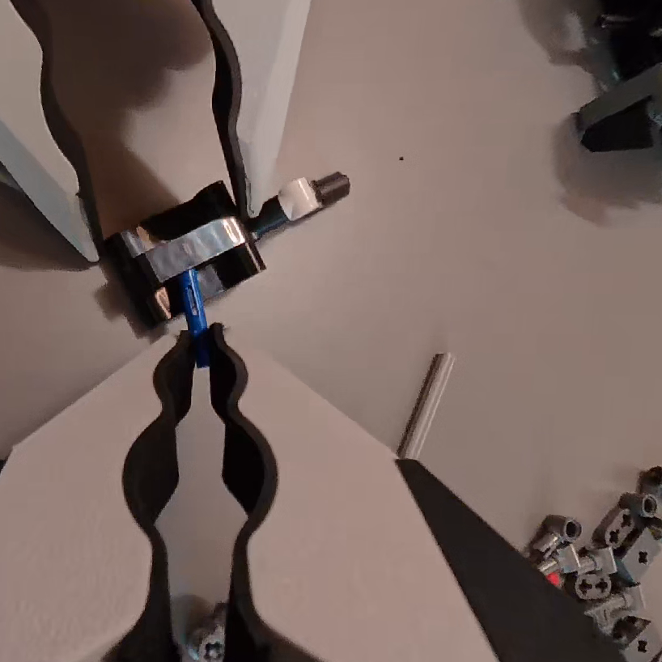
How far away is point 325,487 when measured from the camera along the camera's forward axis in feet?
0.293

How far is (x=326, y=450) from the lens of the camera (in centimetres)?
9.7

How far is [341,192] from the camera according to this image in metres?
0.190

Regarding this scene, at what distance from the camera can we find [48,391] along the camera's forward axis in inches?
5.55

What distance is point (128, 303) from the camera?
155mm

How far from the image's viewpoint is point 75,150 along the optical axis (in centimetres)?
13.1

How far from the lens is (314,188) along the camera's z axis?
18.3 centimetres
